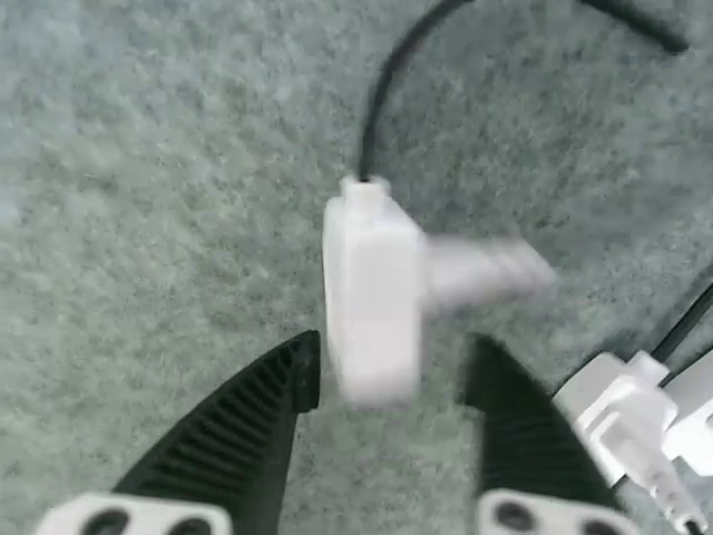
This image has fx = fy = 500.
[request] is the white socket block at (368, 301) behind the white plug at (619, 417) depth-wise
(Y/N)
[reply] N
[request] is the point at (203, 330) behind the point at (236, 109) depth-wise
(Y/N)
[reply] Y
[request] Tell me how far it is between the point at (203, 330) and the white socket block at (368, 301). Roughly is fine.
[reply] About 86 mm
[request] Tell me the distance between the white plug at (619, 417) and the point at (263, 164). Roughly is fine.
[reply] About 140 mm
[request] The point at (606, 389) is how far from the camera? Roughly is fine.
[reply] About 166 mm
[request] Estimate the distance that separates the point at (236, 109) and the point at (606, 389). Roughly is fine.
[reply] About 148 mm
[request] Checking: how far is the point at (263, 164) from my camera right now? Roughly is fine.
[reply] About 157 mm
